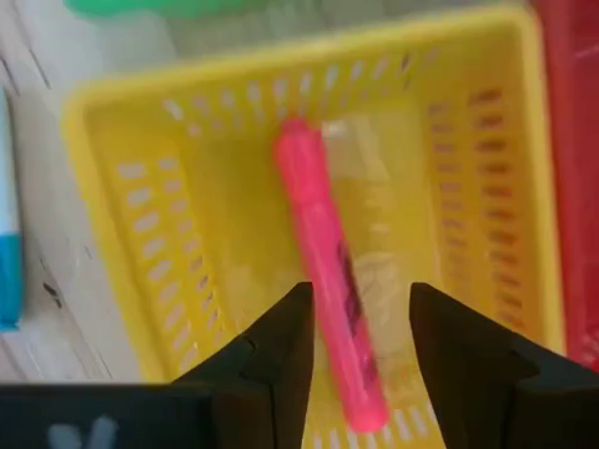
Prompt: How far off is the spot at (317, 186) from whoever took this picture?
(1) 136 mm (2) 249 mm (3) 458 mm
Response: (1)

Prompt: Is the spot at (233, 313) more than 60 mm from where the picture was taken?
(1) No (2) Yes
Response: (2)

Prompt: What's nearer the camera in this picture, the spot at (106, 223) or the spot at (351, 334)?
(1) the spot at (106, 223) (2) the spot at (351, 334)
Response: (1)

Prompt: Could you work out the distance between the spot at (382, 116) and the spot at (462, 146)?
(1) 33 mm (2) 51 mm
Response: (1)

Prompt: What depth would a depth sensor at the camera report for the spot at (382, 116)?
(1) 148 mm (2) 323 mm
Response: (1)

